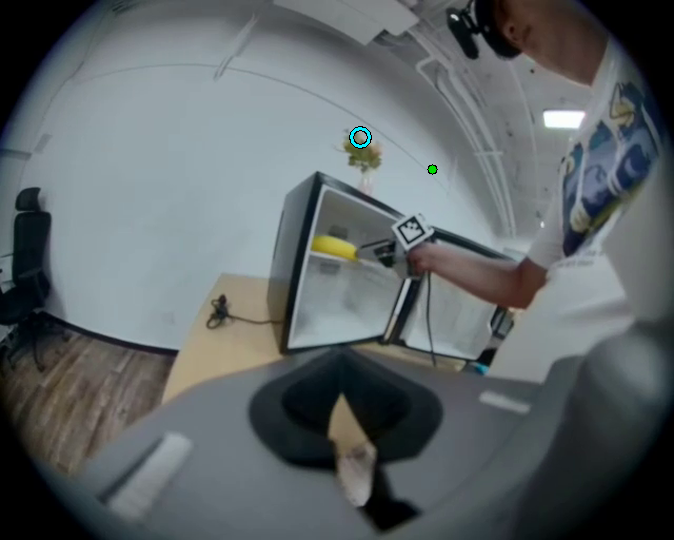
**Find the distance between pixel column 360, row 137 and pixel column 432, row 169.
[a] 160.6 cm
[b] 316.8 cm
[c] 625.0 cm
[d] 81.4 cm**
[a]

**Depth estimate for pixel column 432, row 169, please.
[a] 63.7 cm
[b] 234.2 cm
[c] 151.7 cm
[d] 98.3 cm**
[c]

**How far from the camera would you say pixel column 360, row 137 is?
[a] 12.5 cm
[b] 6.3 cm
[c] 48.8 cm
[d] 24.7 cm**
[c]

